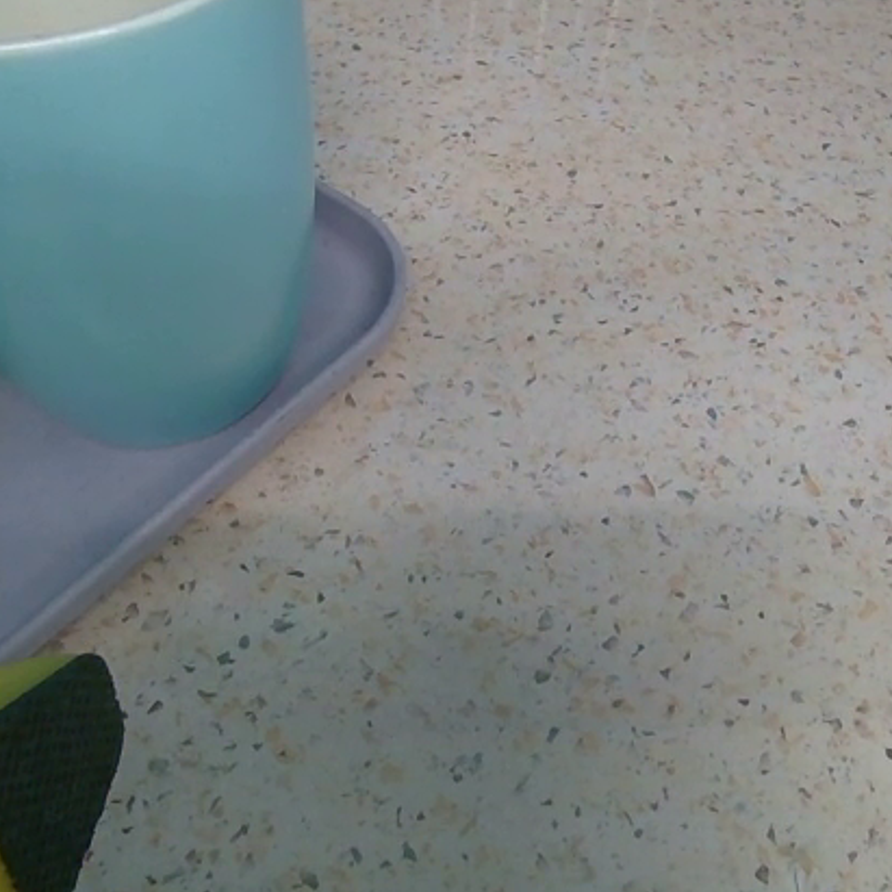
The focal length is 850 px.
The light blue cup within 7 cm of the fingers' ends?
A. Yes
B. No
B
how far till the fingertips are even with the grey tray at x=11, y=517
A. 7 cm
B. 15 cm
A
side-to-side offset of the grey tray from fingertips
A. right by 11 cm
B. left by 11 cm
B
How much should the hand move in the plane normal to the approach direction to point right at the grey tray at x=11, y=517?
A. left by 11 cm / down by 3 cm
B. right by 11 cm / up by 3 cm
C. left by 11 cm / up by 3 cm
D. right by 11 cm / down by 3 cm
A
